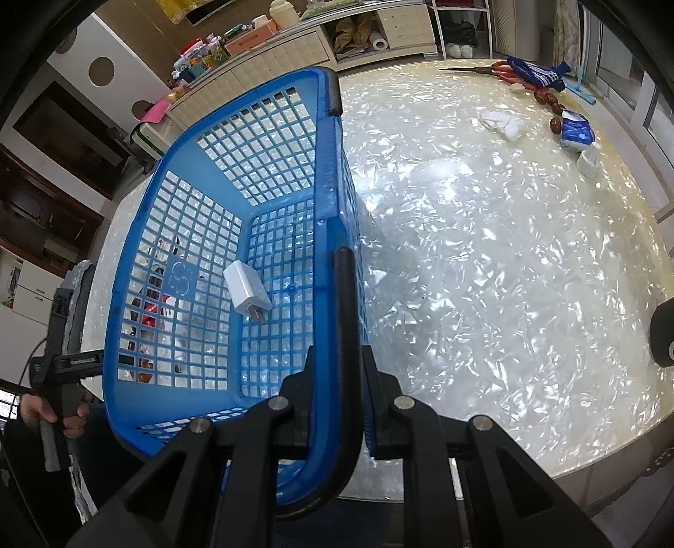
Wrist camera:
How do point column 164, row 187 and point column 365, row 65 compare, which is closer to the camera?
point column 164, row 187
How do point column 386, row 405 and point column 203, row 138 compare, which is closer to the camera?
point column 386, row 405
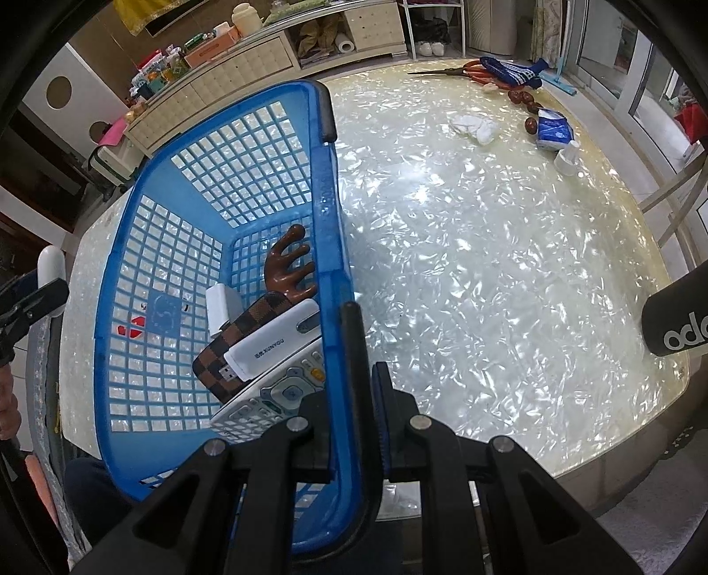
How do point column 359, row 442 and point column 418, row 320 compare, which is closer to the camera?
point column 359, row 442
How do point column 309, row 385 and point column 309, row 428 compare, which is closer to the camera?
point column 309, row 428
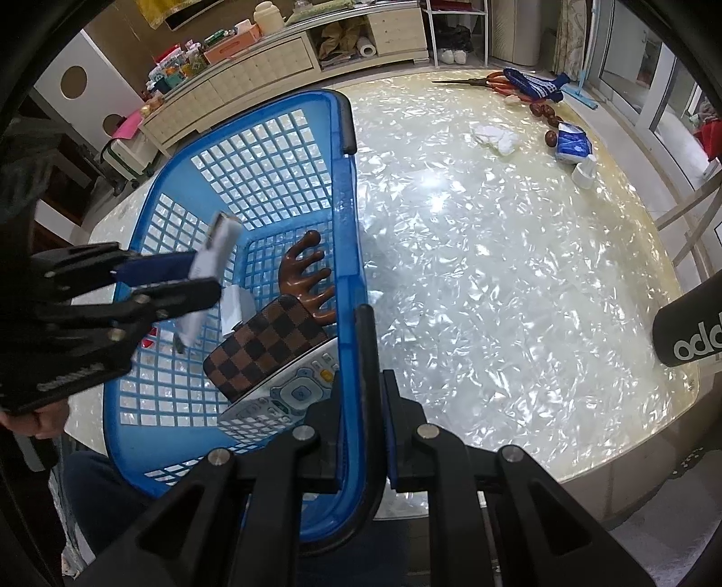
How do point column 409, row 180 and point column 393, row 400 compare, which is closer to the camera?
point column 393, row 400
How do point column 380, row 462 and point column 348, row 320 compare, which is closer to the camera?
point column 380, row 462
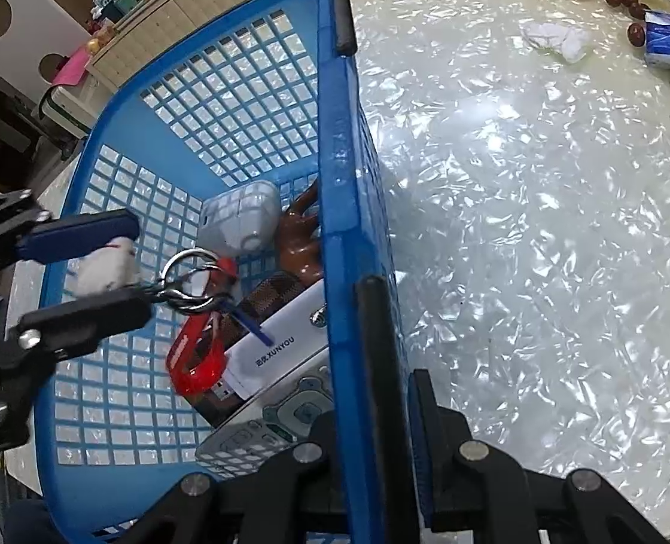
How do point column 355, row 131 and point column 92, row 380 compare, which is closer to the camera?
point column 355, row 131
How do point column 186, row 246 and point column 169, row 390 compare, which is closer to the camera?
point column 169, row 390
